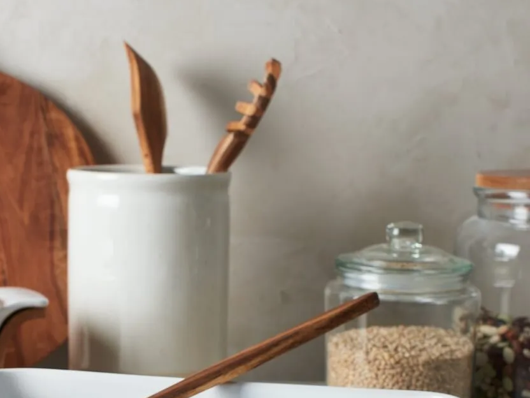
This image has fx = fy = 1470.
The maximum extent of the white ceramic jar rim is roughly 13.1 centimeters.
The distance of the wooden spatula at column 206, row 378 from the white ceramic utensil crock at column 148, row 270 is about 18.7 centimeters.
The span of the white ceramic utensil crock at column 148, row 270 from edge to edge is 12.8 centimeters.
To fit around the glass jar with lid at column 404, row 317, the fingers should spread 12.0 centimeters.
